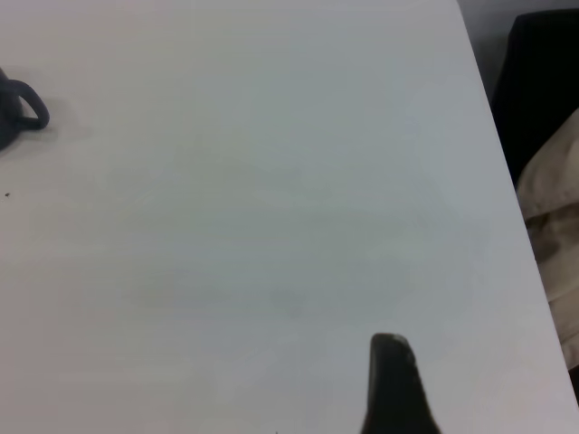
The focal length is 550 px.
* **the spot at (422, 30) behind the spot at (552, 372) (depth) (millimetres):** 200
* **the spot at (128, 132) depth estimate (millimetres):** 574
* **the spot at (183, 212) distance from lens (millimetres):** 532
